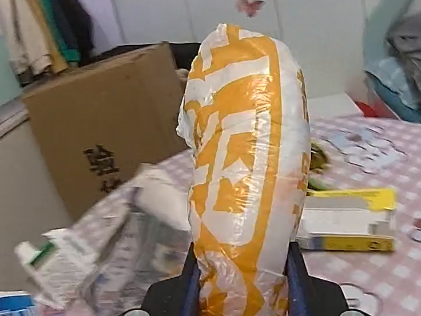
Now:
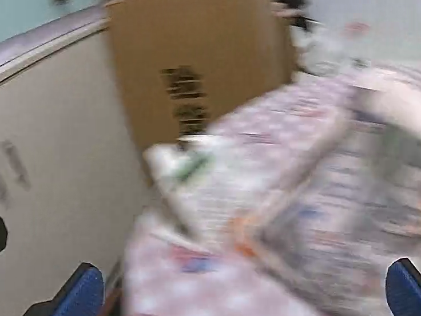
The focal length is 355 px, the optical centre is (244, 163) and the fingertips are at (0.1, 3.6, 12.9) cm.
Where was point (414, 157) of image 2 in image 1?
[158, 236]
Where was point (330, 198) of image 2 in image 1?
[115, 268]
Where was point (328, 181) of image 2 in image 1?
[115, 257]
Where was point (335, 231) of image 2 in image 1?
[115, 291]
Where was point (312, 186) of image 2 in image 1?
[108, 260]
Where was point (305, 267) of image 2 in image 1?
[99, 315]
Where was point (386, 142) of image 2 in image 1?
[147, 226]
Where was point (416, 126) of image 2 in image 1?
[159, 213]
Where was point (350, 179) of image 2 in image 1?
[127, 254]
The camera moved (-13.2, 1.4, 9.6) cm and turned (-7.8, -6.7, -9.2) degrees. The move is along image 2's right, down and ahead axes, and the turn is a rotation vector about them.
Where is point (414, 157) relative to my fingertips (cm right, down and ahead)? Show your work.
Match in image 1: (158, 236)
Lens distortion: too large to triangulate
Depth by eye ≈ 17.5 cm
Right of the camera ≈ 9.1 cm
Down from the camera ≈ -0.3 cm
Offset = (right, down, depth) − fingertips = (9.1, -0.3, 17.5) − (0.1, 3.6, 12.9) = (9.0, -3.9, 4.6) cm
Between the fingers? no
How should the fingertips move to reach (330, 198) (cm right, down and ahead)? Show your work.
Match in image 1: (115, 268)
Lens distortion: too large to triangulate
Depth by eye ≈ 19.6 cm
Right of the camera ≈ 4.9 cm
Down from the camera ≈ 2.0 cm
Offset = (right, down, depth) − fingertips = (4.9, 2.0, 19.6) − (0.1, 3.6, 12.9) = (4.8, -1.6, 6.7) cm
Between the fingers? no
